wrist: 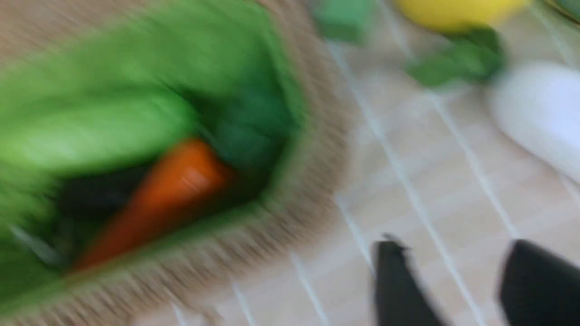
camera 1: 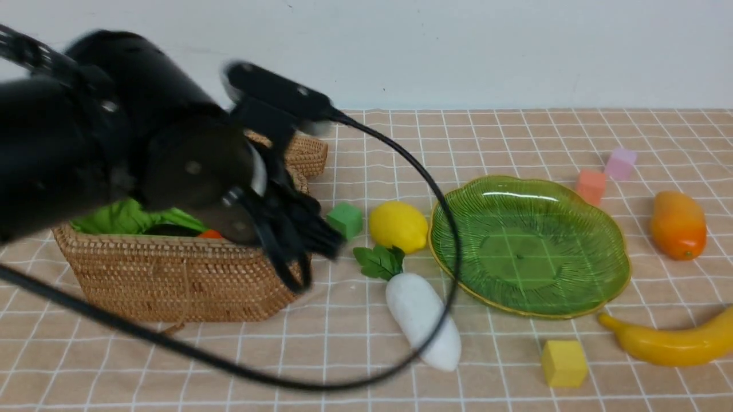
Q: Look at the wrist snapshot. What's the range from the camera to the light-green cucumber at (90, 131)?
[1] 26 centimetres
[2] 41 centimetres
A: [1] 26 centimetres
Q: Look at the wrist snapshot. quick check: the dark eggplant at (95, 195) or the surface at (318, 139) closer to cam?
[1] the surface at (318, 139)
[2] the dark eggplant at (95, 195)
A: [1] the surface at (318, 139)
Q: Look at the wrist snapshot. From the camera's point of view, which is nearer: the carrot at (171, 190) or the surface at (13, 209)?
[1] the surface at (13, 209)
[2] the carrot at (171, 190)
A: [2] the carrot at (171, 190)
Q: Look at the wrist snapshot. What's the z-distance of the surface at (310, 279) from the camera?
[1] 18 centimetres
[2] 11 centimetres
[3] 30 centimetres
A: [3] 30 centimetres
